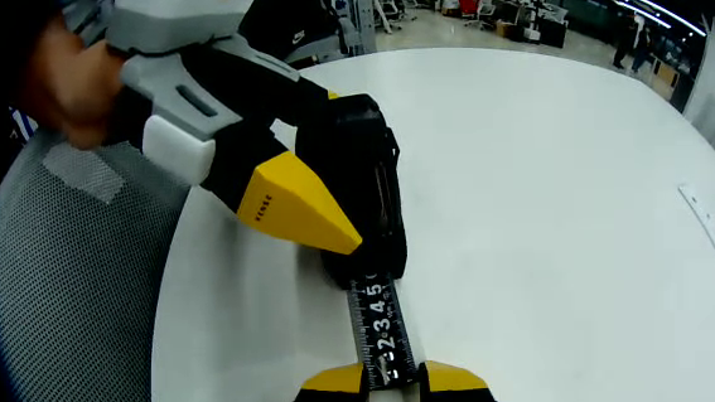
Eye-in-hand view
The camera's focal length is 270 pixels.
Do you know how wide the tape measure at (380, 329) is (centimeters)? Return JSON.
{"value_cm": 2.4}

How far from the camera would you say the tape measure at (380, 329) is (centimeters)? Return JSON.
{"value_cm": 12.6}

